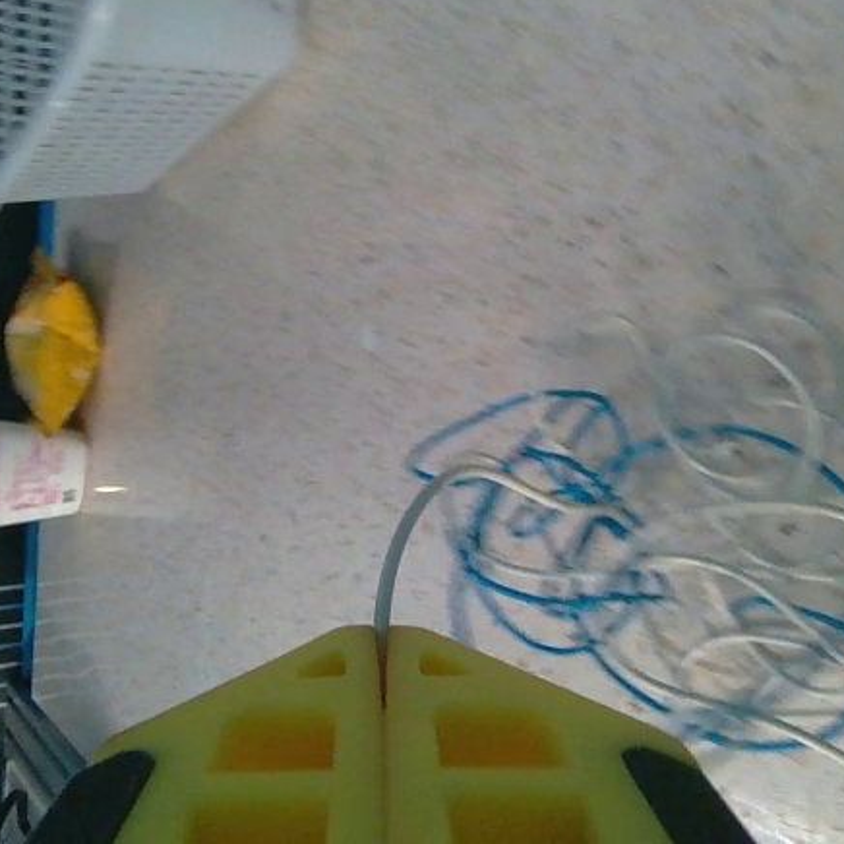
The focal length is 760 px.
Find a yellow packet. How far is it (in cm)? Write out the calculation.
Location: (51, 330)
Endpoints: (7, 327), (97, 363)
Apparent size = √((97 - 7)² + (363 - 327)²) = 97 px
True size ≈ 7.3 cm
Depth = focal length × true size / apparent size = 760 × 7.3 / 97 = 57.2 cm
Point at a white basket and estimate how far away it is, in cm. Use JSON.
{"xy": [111, 41], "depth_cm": 27.3}
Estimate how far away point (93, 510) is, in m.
0.546
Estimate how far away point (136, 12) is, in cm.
27.2
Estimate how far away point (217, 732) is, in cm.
6.8
